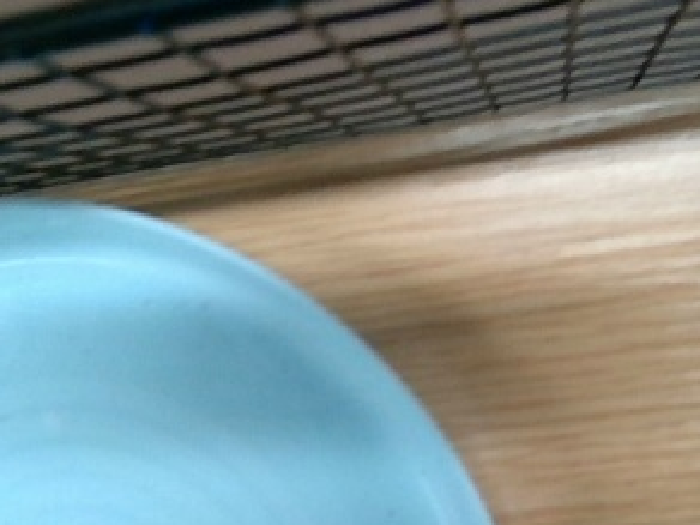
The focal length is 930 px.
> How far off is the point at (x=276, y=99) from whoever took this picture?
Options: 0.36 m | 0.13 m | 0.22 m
0.13 m
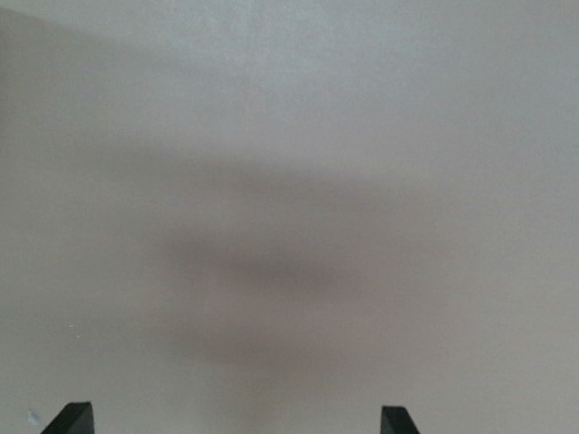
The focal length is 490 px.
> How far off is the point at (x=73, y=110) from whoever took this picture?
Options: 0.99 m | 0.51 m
0.51 m
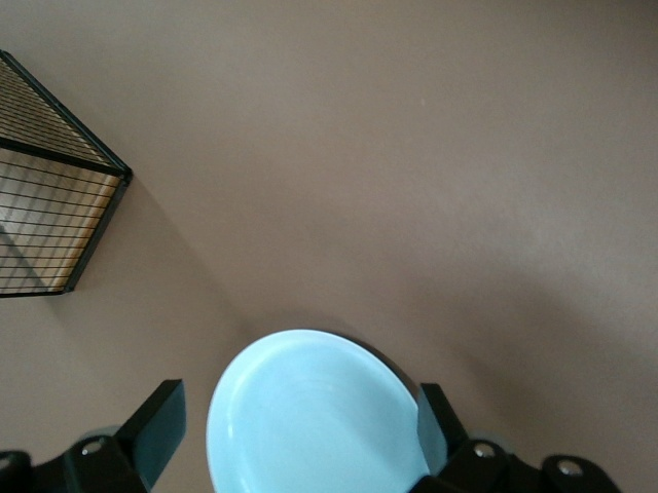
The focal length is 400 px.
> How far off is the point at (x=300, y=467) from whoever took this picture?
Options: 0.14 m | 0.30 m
0.30 m
